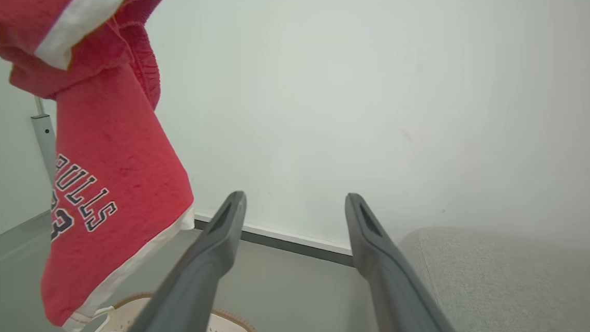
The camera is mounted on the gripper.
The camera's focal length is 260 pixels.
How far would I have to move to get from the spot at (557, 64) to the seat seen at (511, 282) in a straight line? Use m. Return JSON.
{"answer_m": 0.490}

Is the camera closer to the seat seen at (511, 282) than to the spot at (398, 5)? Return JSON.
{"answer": true}

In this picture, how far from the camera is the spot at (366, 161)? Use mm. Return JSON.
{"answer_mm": 677}

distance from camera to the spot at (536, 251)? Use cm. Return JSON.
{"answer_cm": 35.0}

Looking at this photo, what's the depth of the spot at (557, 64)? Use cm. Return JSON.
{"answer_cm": 50.1}

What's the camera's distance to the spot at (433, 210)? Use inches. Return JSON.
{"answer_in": 26.5}

